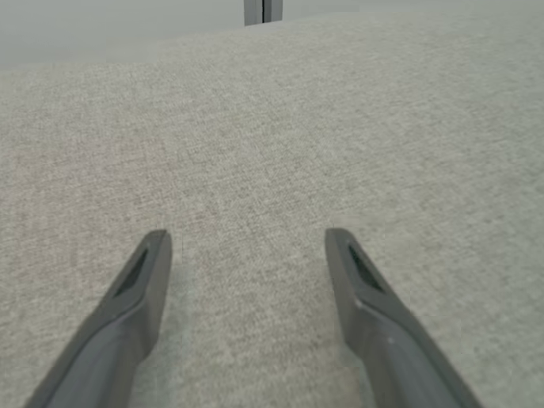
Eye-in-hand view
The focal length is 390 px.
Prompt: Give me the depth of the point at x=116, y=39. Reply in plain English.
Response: About 48.3 cm from the camera.

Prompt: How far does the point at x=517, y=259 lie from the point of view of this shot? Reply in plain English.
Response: About 11.6 cm from the camera.

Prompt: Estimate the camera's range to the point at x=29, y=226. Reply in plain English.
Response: 12.4 cm, roughly.

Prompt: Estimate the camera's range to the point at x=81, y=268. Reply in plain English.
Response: Approximately 11.3 cm.

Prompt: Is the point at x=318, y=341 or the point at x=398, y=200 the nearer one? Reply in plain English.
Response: The point at x=318, y=341 is closer.

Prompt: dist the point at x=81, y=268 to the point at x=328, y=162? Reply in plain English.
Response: Looks like 9.0 cm.

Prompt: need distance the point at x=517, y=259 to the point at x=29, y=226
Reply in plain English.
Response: About 15.0 cm, straight-line.

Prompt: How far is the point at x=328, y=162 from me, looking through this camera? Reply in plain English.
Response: Depth: 14.6 cm.

